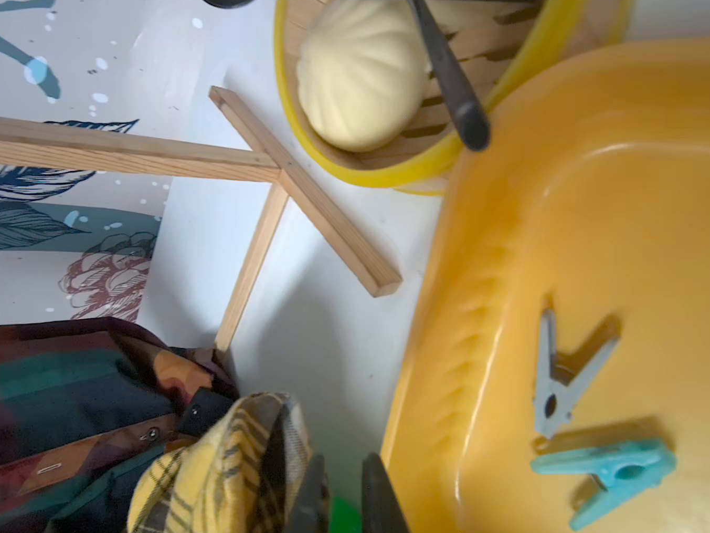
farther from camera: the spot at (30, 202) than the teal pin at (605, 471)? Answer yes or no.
yes
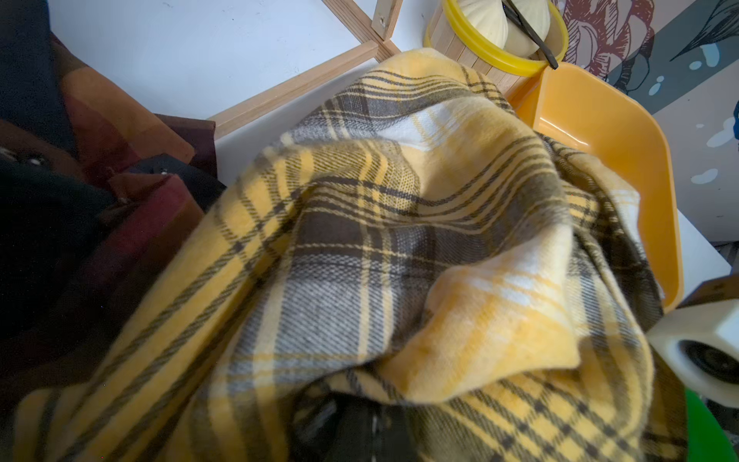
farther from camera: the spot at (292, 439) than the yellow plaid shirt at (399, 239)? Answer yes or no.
no
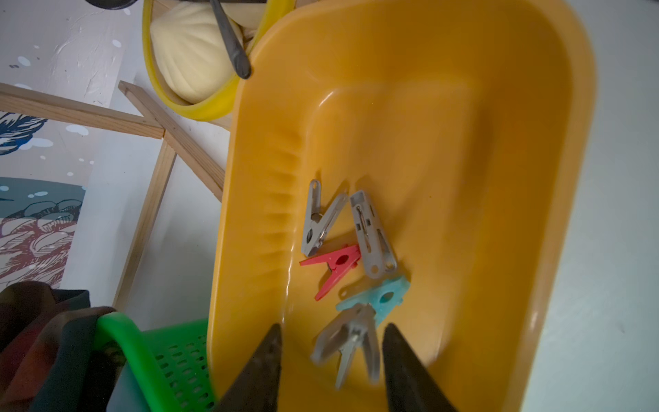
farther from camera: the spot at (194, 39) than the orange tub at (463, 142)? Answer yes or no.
yes
